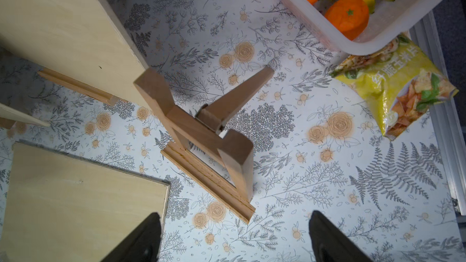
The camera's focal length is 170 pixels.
<question>I need to center on the wooden easel strip at (190, 164). Shift left or right?</question>
<answer>left</answer>
<question>Determine the axial distance between the fingertips and the wooden easel strip at (190, 164). I need it in metres. Roughly is fine. Number only.</question>
<answer>0.18</answer>
